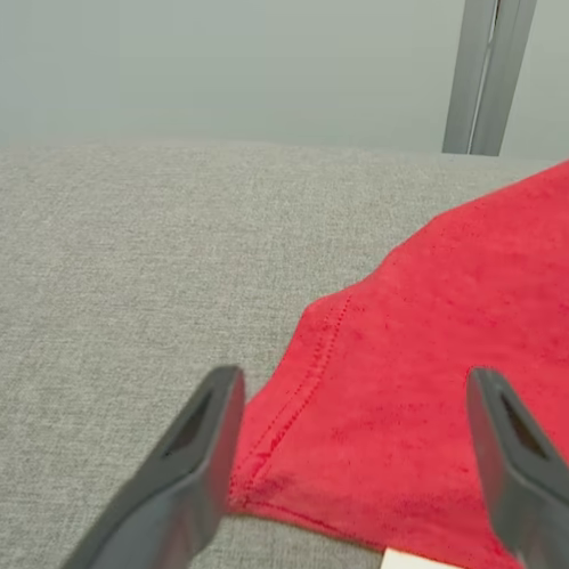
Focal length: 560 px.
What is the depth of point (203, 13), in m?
0.608
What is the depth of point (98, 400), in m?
0.193
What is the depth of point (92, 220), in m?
0.287
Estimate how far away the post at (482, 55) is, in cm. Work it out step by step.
Real size ≈ 7.3 cm
Endpoints: (457, 51), (521, 62)
Apparent size = √((521 − 457)² + (62 − 51)²) = 65 px
Distance from the camera = focal length × real size / apparent size = 560 × 7.3 / 65 = 62.9 cm
